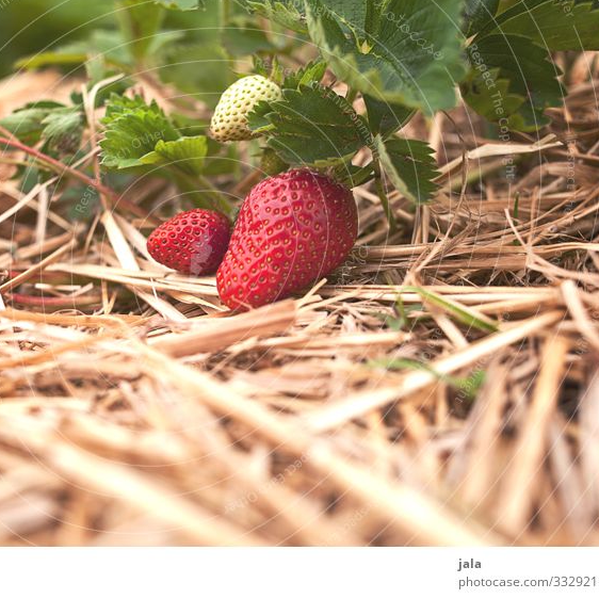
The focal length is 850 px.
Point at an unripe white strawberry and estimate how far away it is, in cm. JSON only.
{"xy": [241, 107], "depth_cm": 24.0}
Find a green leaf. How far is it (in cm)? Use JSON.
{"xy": [313, 127], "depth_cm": 23.7}
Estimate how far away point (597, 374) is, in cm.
19.7
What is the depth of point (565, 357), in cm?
20.1
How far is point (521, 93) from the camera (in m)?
0.260
